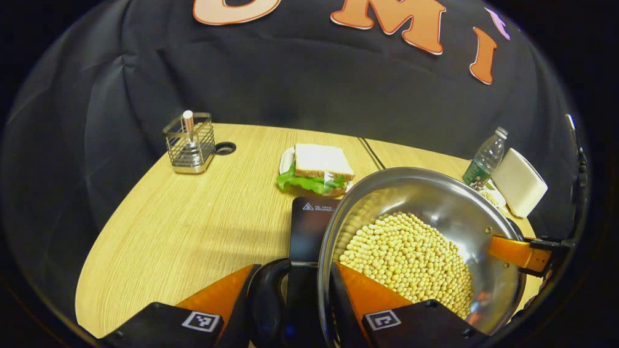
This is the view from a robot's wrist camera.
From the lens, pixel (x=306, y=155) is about 37 centimeters away.
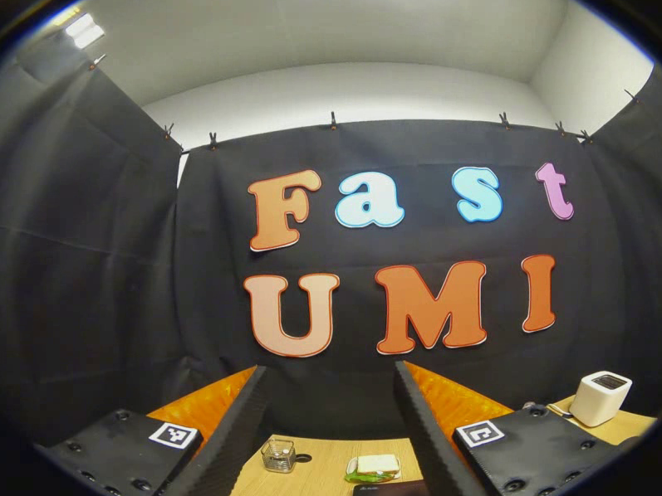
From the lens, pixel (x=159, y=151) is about 84 centimeters away.
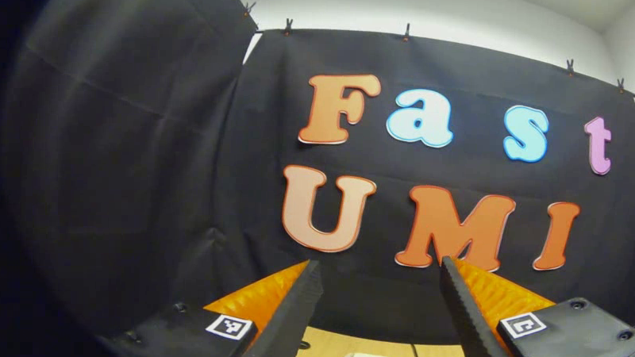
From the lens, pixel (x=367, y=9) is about 143 centimeters away.
